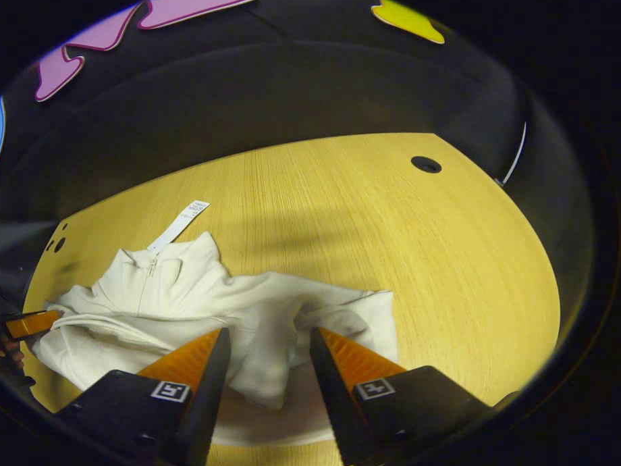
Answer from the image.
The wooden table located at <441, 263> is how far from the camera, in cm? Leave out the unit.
21.2

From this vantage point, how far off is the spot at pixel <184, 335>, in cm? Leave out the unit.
15.2

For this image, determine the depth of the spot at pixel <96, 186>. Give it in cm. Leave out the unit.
29.9

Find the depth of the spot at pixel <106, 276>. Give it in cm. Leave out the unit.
19.5

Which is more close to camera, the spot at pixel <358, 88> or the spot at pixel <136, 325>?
spot at pixel <136, 325>

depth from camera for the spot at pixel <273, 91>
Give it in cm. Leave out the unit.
28.9

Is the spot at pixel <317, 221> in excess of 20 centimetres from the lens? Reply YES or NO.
YES

